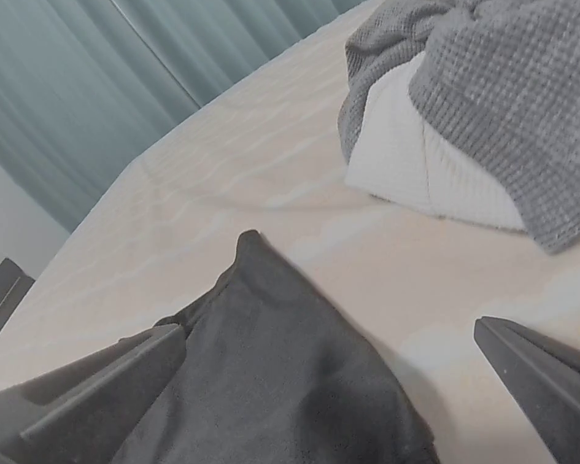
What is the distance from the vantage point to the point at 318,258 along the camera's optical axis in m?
0.180

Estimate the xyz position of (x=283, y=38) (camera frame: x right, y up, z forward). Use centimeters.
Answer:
(-3.8, 80.7, 118.8)

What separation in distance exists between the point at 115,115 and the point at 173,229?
1.521m

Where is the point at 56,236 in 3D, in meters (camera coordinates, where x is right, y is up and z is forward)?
(-1.752, -0.099, 2.133)

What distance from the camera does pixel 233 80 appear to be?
1.344 metres

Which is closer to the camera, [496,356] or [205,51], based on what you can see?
[496,356]

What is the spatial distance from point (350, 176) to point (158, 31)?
1.496 m

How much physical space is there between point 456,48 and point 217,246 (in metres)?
0.235

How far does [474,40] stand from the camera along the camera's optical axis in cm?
7.5

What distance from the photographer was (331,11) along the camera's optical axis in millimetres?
1089

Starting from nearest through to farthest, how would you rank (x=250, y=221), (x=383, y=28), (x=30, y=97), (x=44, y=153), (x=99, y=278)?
(x=383, y=28), (x=250, y=221), (x=99, y=278), (x=30, y=97), (x=44, y=153)

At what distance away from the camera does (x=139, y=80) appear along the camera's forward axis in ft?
4.561

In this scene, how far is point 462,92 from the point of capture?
8.7 centimetres

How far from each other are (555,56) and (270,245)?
18.5 cm

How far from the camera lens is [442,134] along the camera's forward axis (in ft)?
0.342

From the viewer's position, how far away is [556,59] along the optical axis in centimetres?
6.3

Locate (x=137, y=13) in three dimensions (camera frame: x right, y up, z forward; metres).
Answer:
(-0.730, 0.955, 1.165)

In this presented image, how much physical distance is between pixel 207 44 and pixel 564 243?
149.1 centimetres

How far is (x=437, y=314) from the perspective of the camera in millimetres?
116

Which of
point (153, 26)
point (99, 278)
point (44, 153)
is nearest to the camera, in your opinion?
point (99, 278)

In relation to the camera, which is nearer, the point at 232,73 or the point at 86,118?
the point at 232,73

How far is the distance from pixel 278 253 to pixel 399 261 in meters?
0.084

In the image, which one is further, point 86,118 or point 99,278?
point 86,118
